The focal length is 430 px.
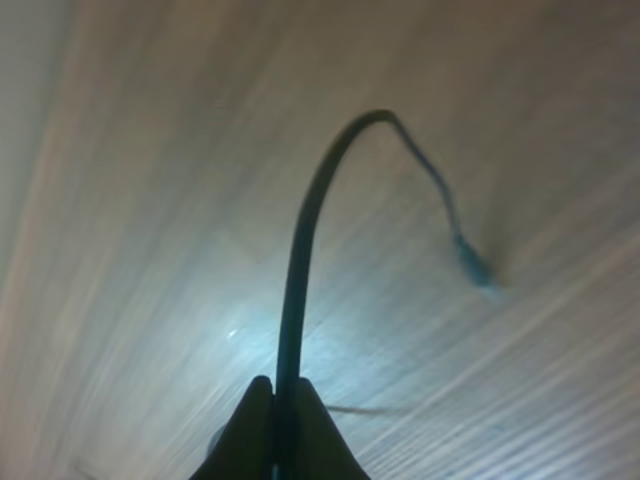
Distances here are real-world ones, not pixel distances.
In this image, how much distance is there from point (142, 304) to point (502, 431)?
1.201 ft

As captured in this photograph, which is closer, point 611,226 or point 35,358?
point 611,226

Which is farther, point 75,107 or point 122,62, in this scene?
point 75,107

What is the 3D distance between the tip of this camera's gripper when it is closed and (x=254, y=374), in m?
0.324

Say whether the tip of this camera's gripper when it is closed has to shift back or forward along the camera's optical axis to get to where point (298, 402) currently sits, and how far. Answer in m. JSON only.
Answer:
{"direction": "back", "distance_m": 0.017}

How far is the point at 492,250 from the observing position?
27.9 centimetres

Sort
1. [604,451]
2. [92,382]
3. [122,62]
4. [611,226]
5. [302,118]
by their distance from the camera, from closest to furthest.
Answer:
[611,226]
[604,451]
[302,118]
[122,62]
[92,382]

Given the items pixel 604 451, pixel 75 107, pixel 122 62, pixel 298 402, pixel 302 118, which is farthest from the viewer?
pixel 75 107

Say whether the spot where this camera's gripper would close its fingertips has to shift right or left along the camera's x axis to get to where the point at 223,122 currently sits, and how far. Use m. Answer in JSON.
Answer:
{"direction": "left", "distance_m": 0.075}

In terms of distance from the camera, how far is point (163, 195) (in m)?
0.419

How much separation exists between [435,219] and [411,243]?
24 millimetres

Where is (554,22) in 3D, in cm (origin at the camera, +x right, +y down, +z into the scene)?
(12.6, -11.8, 24.3)

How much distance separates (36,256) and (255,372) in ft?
1.274

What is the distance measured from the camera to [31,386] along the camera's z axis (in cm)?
65.0

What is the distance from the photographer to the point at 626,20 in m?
0.229

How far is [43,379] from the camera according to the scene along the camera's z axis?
24.56 inches

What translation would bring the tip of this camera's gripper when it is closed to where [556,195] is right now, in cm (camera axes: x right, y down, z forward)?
(14.2, -6.0, 16.3)

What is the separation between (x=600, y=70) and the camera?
23.7 centimetres

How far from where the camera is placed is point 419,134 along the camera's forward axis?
28.8cm

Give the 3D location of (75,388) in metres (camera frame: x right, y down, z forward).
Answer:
(-0.344, 0.209, 0.578)

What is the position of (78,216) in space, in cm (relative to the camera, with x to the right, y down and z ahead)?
(-29.5, -2.8, 50.1)

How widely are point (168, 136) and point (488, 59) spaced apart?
281mm

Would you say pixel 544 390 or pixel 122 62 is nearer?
pixel 544 390

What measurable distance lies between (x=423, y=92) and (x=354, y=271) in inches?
5.25

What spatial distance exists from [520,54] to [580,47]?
2.8cm

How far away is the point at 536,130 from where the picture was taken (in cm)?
25.6

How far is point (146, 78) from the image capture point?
1.320 feet
